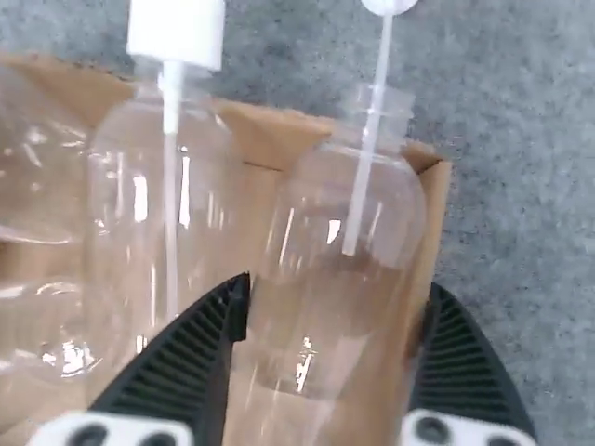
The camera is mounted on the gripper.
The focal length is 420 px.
shallower of the spot at pixel x=202, y=422 and the spot at pixel x=313, y=19 ... The spot at pixel x=202, y=422.
estimated 3D distance, the spot at pixel x=271, y=44 to the spot at pixel x=479, y=114 ... 0.092 m.
distance from camera to the spot at pixel x=518, y=195 ... 0.168 m.
range delta the spot at pixel x=479, y=114 minus the spot at pixel x=473, y=357 ... 0.076 m.
distance between the spot at pixel x=574, y=342 and the spot at pixel x=313, y=19 ... 0.168 m.
measured depth of the spot at pixel x=574, y=342 ... 0.161 m.
